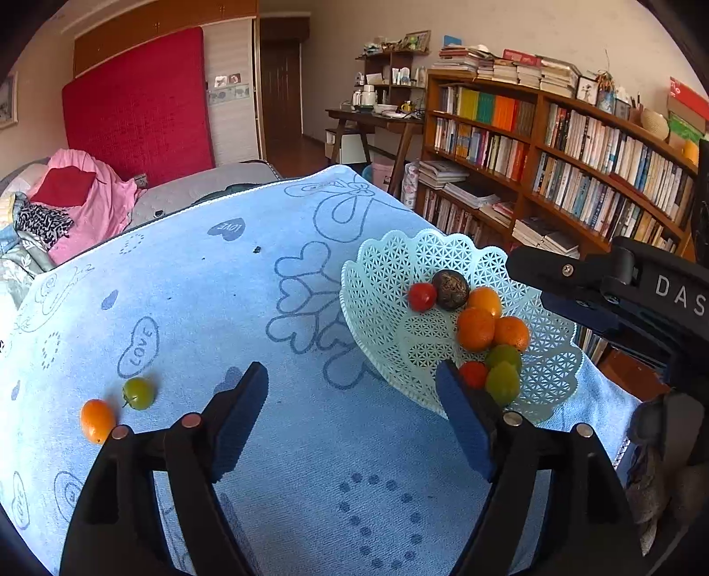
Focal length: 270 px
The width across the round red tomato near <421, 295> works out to 2.8cm.
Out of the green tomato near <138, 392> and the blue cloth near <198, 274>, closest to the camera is the green tomato.
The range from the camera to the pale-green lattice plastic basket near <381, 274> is 25.4cm.
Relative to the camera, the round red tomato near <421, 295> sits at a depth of 24.7cm.
